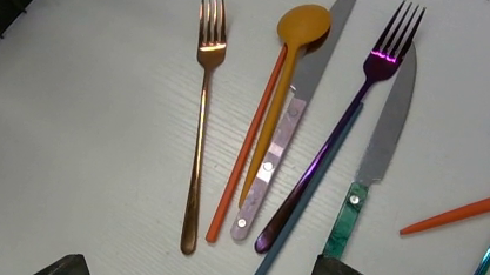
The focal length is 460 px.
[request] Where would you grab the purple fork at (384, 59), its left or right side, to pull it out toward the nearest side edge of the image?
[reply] right
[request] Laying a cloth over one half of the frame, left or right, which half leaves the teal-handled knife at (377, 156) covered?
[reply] right
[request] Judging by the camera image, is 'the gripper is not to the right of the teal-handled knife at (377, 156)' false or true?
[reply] true
